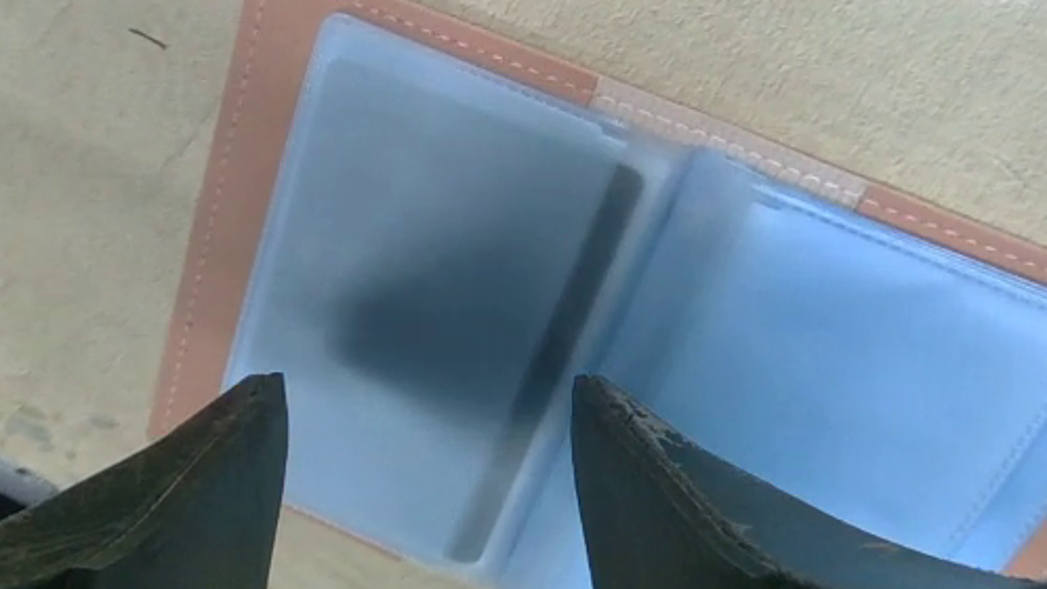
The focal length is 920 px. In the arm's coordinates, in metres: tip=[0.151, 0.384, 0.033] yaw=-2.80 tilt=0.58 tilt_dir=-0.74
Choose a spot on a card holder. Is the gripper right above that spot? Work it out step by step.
Card holder: at (484, 228)
Going straight down, the gripper lands at: (451, 370)
Gap right in the picture ≈ 0.006 m
Gap up in the picture ≈ 0.026 m
Picture right, in the arm's axes = (cos(yaw), sin(yaw)) = (cos(-2.80), sin(-2.80)) = (-0.942, -0.335)
Picture up, in the arm's axes = (-sin(yaw), cos(yaw)) = (0.335, -0.942)
Move = gap right × picture right + gap up × picture up = 0.006 × (-0.942, -0.335) + 0.026 × (0.335, -0.942) = (0.003, -0.027) m
New position = tip + move = (0.151, 0.384) + (0.003, -0.027) = (0.154, 0.357) m
Length of the move = √(0.003² + (-0.027)²) = 0.027 m
Lined up (within 0.02 m)? 0.027 ≥ 0.02, so no
